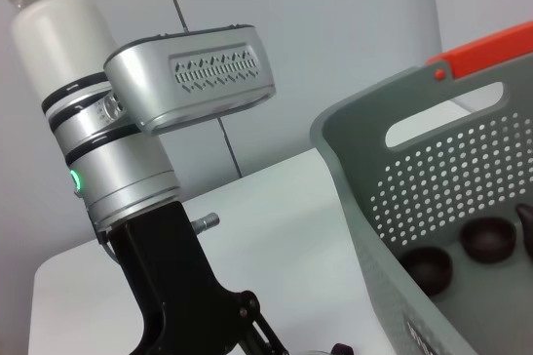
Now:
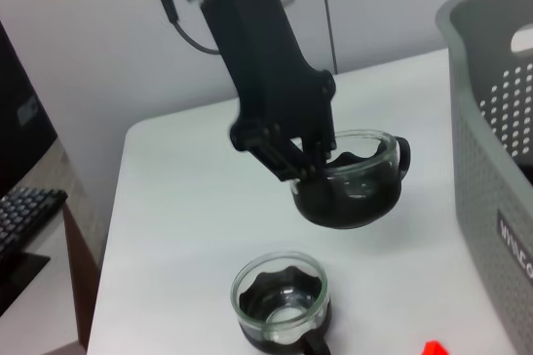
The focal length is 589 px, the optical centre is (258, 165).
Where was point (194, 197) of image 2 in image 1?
[113, 334]
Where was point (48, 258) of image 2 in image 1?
out of view
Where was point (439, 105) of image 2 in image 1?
hidden
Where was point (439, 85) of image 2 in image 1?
hidden
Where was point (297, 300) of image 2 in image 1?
out of view
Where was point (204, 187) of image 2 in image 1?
[122, 321]
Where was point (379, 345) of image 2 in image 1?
out of view
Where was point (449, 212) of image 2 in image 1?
[366, 306]
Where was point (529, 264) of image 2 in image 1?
out of view
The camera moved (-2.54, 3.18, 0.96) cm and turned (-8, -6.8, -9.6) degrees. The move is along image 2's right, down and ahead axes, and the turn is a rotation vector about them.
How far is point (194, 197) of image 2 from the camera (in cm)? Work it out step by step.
Same point in image 1: (113, 334)
Lens distortion: small
Corrected for the turn = (113, 334) rotated by (8, 6.8, 9.6) degrees = (170, 226)
Parallax in y = 226 − 197 = 29 px
Pixels from centre = 226 − 165 = 61 px
Depth = (focal length × move down − pixels from centre × move ahead) / parallax = (589 × 3.18 − 61 × 0.96) / 29 = (1873.02 − 58.56) / 29 = 1814.46 / 29 = 62.6 cm
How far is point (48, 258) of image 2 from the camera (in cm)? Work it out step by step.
Same point in image 1: out of view, so can't triangulate
Estimated depth ≈ 91.9 cm
